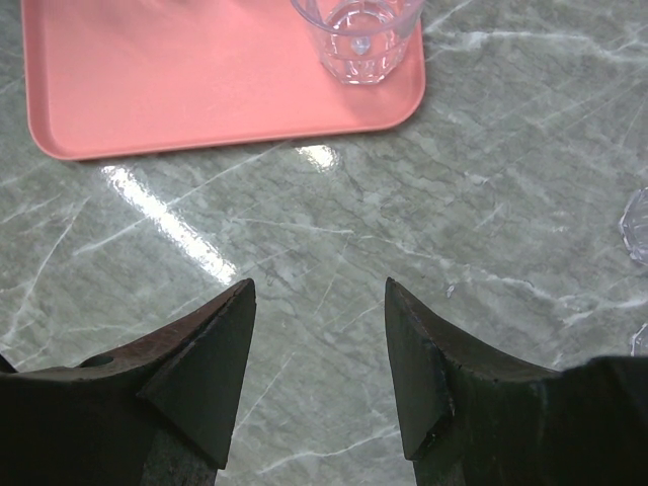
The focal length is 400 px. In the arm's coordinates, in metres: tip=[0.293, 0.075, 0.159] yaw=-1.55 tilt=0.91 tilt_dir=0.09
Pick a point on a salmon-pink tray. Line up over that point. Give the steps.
Salmon-pink tray: pixel (129, 76)
Going straight down, the gripper lands at: (344, 272)
Error right in the image ≈ -0.171 m
Error up in the image ≈ 0.155 m
Image right, in the arm's axes = (cos(yaw), sin(yaw)) = (cos(-1.55), sin(-1.55)) = (0.021, -1.000)
Image up, in the arm's axes = (-sin(yaw), cos(yaw)) = (1.000, 0.021)
Move = error right × image right + error up × image up = -0.171 × (0.021, -1.000) + 0.155 × (1.000, 0.021) = (0.151, 0.174) m
Goal = tip + move = (0.293, 0.075) + (0.151, 0.174) = (0.444, 0.249) m
Distance to move = √(0.151² + 0.174²) = 0.230 m
Lined up already (within 0.02 m)? 0.230 ≥ 0.02, so no
